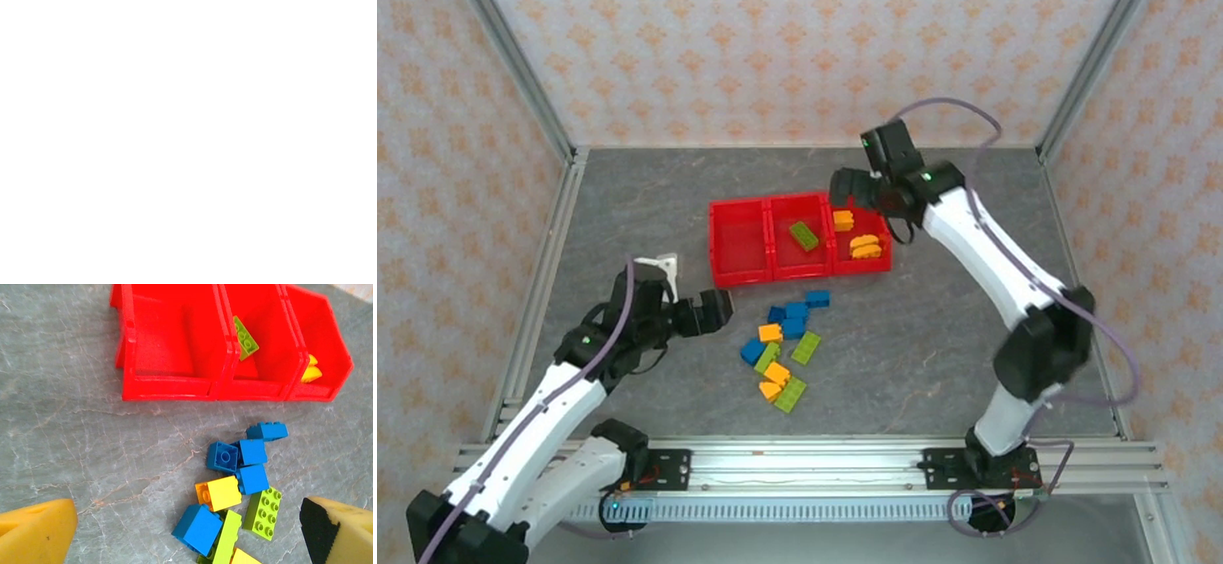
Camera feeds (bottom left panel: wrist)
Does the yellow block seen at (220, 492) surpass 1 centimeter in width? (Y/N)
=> Y
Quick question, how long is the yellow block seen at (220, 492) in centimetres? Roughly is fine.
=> 5 centimeters
